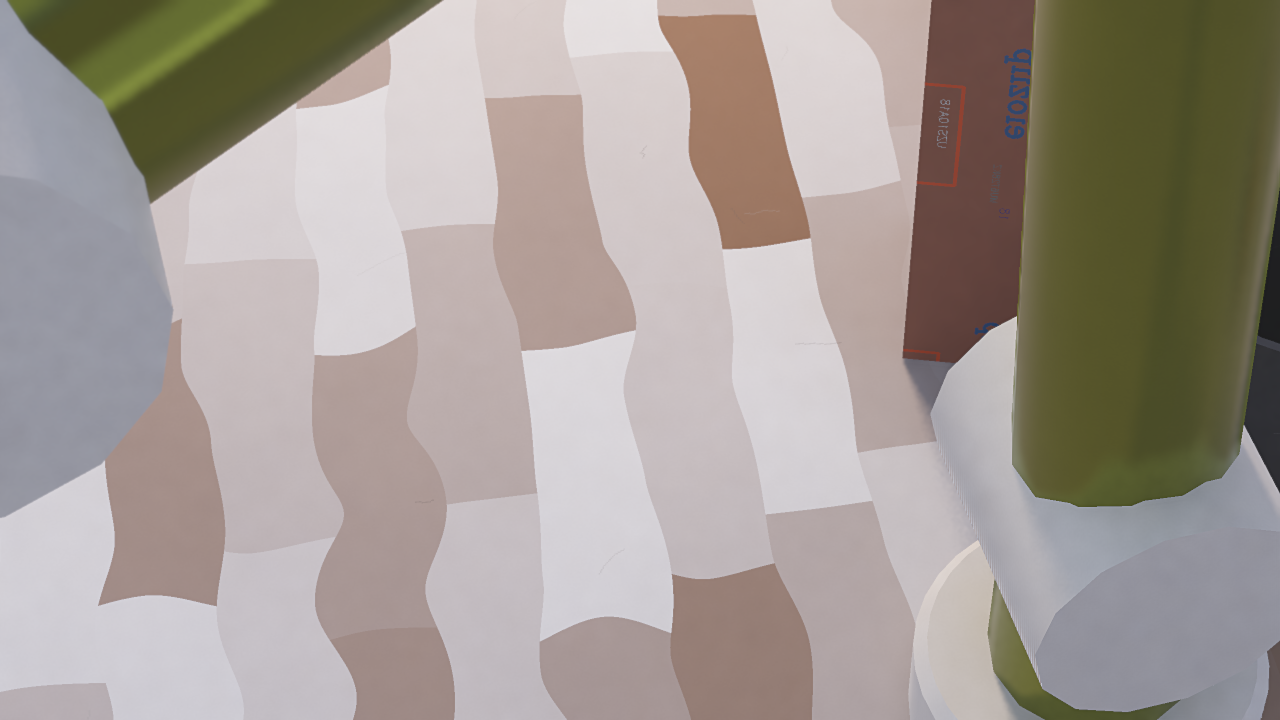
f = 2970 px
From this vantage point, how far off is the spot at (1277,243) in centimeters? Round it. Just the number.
98

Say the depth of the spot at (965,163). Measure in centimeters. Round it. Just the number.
94

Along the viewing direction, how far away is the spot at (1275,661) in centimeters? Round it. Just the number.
93

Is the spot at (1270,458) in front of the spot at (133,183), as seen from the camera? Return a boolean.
False

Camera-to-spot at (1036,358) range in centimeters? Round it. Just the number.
77

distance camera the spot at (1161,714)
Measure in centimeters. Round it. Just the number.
88

